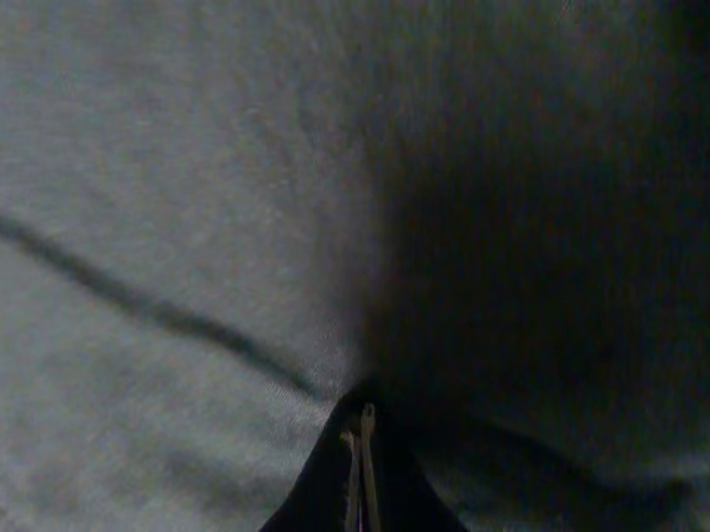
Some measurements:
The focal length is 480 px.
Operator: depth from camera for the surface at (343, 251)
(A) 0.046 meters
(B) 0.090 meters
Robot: (B)
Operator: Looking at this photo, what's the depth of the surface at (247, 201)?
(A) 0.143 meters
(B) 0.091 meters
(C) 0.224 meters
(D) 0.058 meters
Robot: (B)
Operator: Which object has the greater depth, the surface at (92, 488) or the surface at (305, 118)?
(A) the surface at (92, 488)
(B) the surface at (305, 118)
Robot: (A)
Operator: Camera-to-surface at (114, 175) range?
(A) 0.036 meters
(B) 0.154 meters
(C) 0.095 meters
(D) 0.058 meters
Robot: (C)
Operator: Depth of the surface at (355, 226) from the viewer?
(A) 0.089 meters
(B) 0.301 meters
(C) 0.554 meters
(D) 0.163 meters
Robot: (A)
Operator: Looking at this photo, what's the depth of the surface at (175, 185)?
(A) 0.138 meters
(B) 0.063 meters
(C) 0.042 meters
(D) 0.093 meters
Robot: (D)
